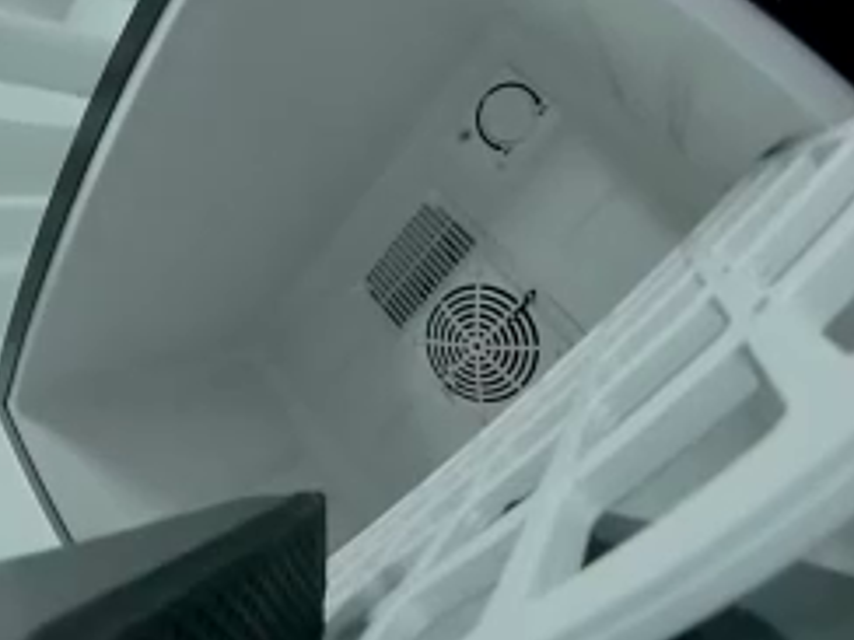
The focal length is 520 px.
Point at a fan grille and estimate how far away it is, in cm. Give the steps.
Position in the image: (477, 323)
Edge pixels: (483, 285), (483, 403)
Size in the image = 403 - 285 = 118 px
Actual size: about 8.1 cm
Depth = focal length * actual size / size in the image = 520 * 8.1 / 118 = 35.7 cm
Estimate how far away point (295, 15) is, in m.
0.225
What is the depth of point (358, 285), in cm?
39.2
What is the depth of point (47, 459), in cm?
26.9
